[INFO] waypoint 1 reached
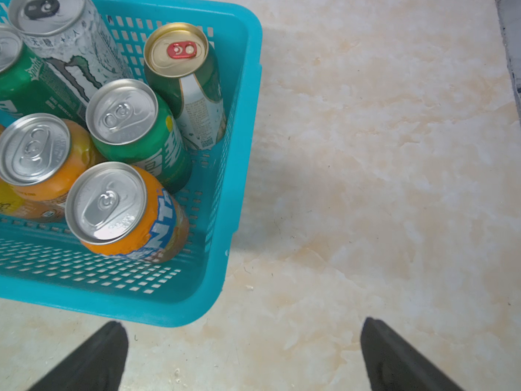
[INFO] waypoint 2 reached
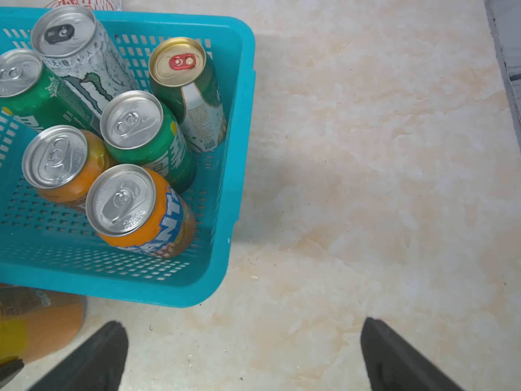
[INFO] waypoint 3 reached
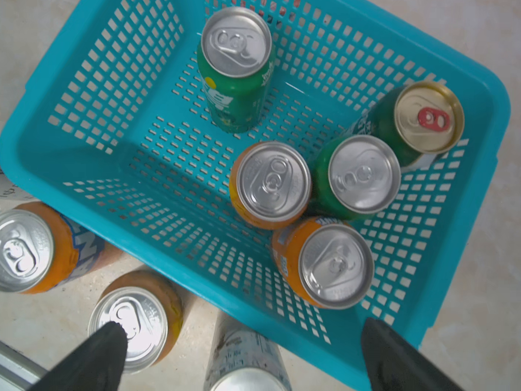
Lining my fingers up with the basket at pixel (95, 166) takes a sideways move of 0.15 metres left.
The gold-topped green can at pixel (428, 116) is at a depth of 0.19 metres.
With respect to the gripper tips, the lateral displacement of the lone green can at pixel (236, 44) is 0.01 metres left.
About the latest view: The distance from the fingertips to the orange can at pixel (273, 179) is 0.10 metres.
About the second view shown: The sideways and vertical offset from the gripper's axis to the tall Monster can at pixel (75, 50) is 0.13 metres left and 0.09 metres up.
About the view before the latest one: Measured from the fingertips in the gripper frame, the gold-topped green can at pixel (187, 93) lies 0.05 metres left, 0.05 metres up and 0.17 metres forward.
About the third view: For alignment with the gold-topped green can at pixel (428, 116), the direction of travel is right.
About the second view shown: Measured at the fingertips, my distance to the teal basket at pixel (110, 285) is 0.13 metres.
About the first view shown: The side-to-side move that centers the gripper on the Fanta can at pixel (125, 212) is 0.08 metres left.
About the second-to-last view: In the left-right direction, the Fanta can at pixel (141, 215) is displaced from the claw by 0.08 metres left.
